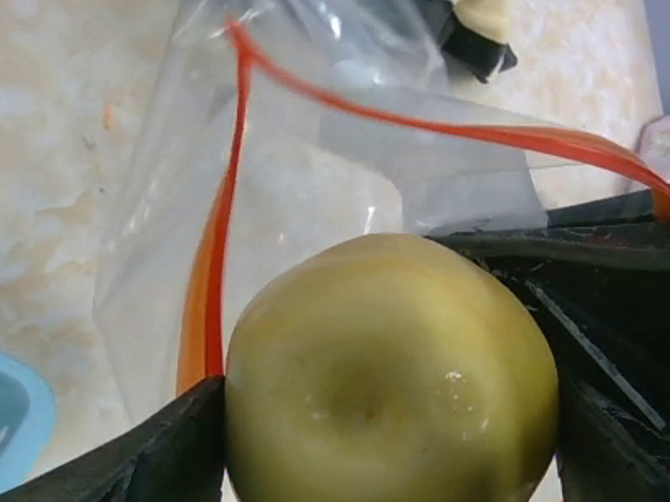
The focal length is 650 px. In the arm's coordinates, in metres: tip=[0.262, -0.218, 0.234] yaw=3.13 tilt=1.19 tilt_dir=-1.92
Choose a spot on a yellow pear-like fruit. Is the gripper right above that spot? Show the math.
Yellow pear-like fruit: at (387, 406)
Going straight down, the gripper lands at: (395, 397)
Gap right in the picture ~ -0.022 m
Gap up in the picture ~ -0.004 m
Picture right, in the arm's axes = (cos(yaw), sin(yaw)) = (cos(3.13), sin(3.13)) = (-1.000, 0.012)
Picture up, in the arm's axes = (-sin(yaw), cos(yaw)) = (-0.012, -1.000)
Move = gap right * picture right + gap up * picture up = -0.022 * (-1.000, 0.012) + (-0.004) * (-0.012, -1.000) = (0.022, 0.004) m
Target = tip + move = (0.262, -0.218) + (0.022, 0.004) = (0.284, -0.214) m
Length of the move = sqrt(0.022**2 + 0.004**2) = 0.022 m
Lined up (within 0.02 m)? 0.022 >= 0.02, so no
